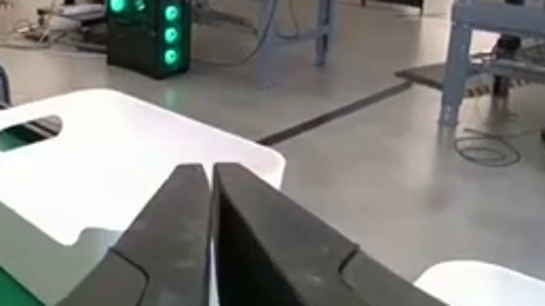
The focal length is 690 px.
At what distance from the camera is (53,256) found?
0.36 metres

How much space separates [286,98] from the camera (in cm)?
343.6

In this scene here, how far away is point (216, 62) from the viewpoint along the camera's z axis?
12.747 feet

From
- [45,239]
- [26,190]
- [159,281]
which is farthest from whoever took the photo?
[26,190]

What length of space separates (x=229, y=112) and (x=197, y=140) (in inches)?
106.99

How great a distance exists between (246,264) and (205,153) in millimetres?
382

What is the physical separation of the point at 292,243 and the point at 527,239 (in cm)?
242.1

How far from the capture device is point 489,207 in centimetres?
256.1

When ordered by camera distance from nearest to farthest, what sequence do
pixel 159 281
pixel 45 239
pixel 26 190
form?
1. pixel 159 281
2. pixel 45 239
3. pixel 26 190

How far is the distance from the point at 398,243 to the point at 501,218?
0.44 m

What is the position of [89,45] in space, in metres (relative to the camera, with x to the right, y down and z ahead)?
(-1.087, -0.639, 3.960)

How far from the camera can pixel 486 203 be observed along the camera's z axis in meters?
2.58

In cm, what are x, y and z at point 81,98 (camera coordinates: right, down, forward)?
(-14.8, -4.2, 51.7)

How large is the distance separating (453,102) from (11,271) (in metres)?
3.09

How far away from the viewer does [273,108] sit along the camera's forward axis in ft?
10.68

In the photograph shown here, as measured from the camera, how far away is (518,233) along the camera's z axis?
240.3 cm

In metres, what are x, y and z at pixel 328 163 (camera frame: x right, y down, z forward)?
(0.200, 0.035, 2.773)

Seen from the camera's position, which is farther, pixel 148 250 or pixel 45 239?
pixel 45 239

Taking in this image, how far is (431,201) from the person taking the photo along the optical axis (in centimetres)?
254.8

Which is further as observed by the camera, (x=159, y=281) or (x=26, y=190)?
(x=26, y=190)

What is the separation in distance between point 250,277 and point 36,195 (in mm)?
439

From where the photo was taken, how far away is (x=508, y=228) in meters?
2.43
